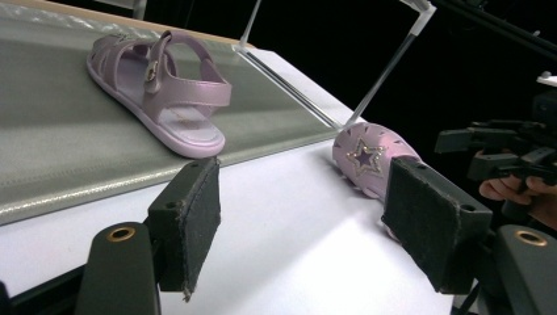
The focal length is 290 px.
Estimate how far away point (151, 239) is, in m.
0.069
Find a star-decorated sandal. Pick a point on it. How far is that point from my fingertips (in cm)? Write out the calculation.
Where the fingertips would meet: pixel (302, 176), depth ≈ 11.4 cm
Star-decorated sandal: pixel (368, 145), depth ≈ 29.8 cm
Forward = object depth − fingertip depth = 29.8 − 11.4 = 18.4 cm
Right of the fingertips ≈ 8.4 cm
Down from the fingertips ≈ -2.1 cm
Straight-line distance = √(forward² + right² + down²) = √(18.4² + 8.4² + (-2.1)²) = 20.3 cm
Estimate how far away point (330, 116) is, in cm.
46.1
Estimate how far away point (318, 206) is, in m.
0.269
